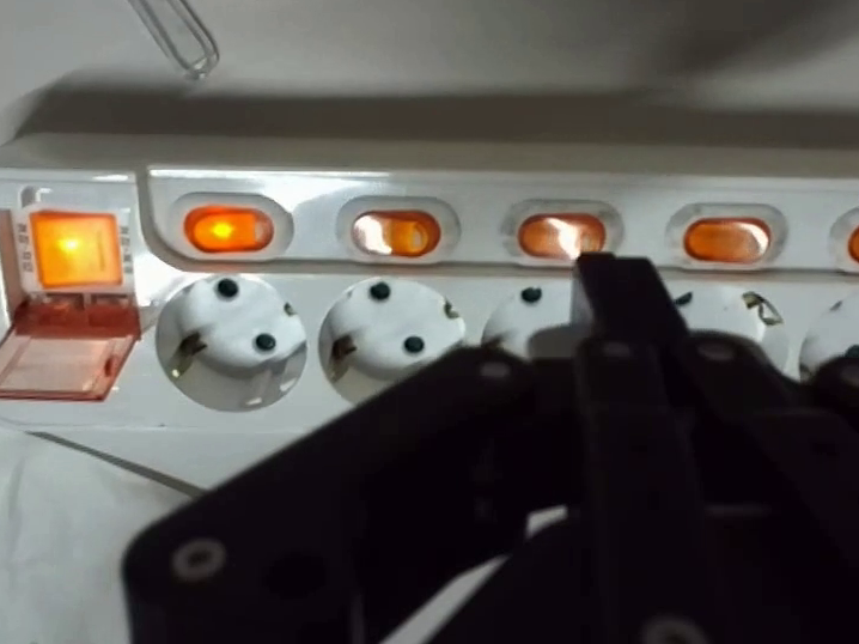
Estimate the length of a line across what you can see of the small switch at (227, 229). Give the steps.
Actual span ≈ 2.2 cm
Endpoints: (183, 229), (274, 229)
Span in the image = 274 - 183 = 91 px
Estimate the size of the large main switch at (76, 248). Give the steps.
Actual span ≈ 2.3 cm
Endpoints: (32, 253), (121, 245)
Span in the image = √((121 - 32)² + (253 - 245)²) = 89 px
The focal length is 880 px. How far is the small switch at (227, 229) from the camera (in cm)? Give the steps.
Distance from the camera = focal length × actual span / span in the image = 880 × 2.2 / 91 = 21.3 cm
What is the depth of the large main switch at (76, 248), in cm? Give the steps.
Distance from the camera = focal length × actual span / span in the image = 880 × 2.3 / 89 = 22.7 cm
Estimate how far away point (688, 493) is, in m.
0.090
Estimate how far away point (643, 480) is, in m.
0.091
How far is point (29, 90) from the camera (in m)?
0.243
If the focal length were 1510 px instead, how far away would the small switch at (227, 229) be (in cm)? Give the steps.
Distance from the camera = focal length × actual span / span in the image = 1510 × 2.2 / 91 = 36.5 cm
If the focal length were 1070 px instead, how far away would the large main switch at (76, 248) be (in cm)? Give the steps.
Distance from the camera = focal length × actual span / span in the image = 1070 × 2.3 / 89 = 27.7 cm
